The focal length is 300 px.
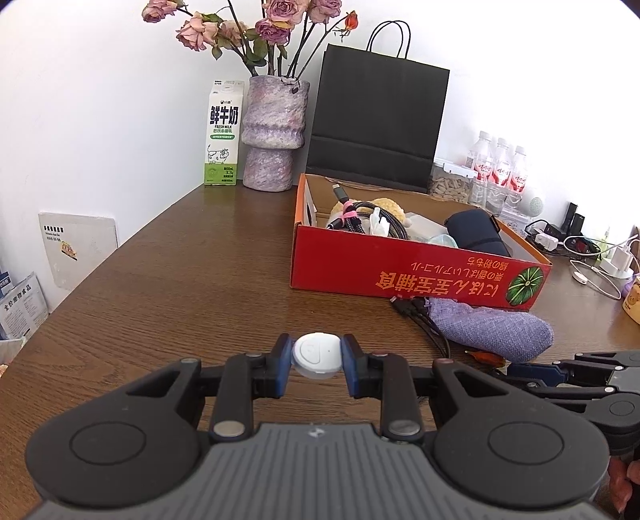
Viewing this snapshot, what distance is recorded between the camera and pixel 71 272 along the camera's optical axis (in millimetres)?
841

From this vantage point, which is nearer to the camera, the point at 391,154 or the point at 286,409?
the point at 286,409

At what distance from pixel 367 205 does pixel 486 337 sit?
21.8 centimetres

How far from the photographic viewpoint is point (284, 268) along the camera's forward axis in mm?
339

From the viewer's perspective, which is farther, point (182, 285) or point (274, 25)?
point (274, 25)

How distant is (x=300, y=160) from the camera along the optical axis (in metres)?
0.623

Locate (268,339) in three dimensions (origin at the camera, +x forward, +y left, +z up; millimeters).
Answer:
(237, 40, -58)

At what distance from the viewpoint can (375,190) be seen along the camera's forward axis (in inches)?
18.69

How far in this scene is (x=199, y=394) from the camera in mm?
86

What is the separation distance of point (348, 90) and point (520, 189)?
49.9 cm

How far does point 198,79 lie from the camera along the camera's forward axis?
22.49 inches

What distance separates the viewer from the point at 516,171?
0.615m

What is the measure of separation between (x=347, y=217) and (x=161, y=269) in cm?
21.6

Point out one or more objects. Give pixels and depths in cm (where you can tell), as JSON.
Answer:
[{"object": "pink tie", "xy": [349, 215]}, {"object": "dark blue pouch", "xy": [476, 232], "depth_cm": 36.2}, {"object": "brown tabletop", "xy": [160, 280], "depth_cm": 28.1}]

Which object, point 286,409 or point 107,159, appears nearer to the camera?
point 286,409

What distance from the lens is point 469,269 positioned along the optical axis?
0.291m

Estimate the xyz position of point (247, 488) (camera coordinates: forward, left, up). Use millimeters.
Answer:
(41, 12, -38)

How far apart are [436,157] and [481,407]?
0.713 m
